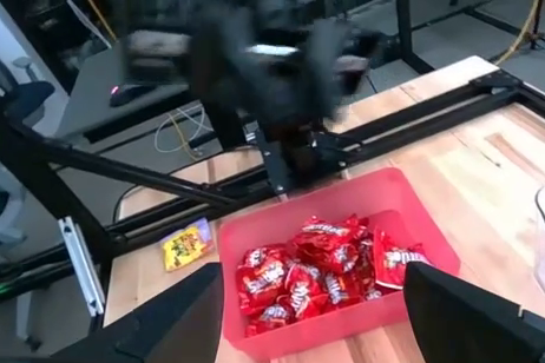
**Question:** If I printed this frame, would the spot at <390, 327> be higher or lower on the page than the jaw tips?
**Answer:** The spot at <390, 327> is lower in the frame.

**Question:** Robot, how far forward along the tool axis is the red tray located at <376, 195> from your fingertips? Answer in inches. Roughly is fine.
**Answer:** The forward offset of the red tray located at <376, 195> from the gripper's fingertips along the tool axis is 16 in.

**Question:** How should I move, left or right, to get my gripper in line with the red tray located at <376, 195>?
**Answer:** Relative to my fingers, the red tray located at <376, 195> is on my right.

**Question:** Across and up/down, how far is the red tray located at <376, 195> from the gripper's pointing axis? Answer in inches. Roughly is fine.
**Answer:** To line the gripper up with the red tray located at <376, 195> in its own frame, it should move 5 in right and 4 in down.

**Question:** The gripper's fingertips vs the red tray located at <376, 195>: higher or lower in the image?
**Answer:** In the image, the gripper's fingertips appear lower than the red tray located at <376, 195>.

